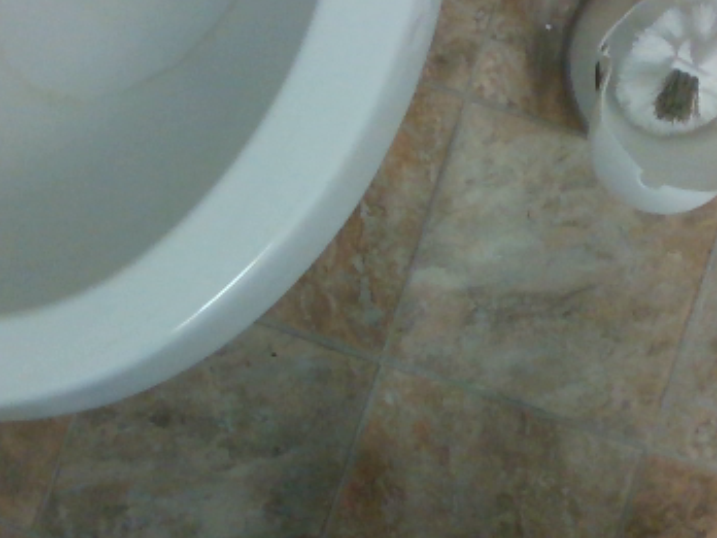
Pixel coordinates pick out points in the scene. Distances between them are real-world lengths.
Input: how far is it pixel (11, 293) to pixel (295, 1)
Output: ~18.4 cm
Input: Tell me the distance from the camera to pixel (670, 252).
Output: The depth is 89.7 cm.
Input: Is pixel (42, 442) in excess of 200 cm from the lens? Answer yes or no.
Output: no
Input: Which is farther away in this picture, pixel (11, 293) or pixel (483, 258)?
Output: That's pixel (483, 258).
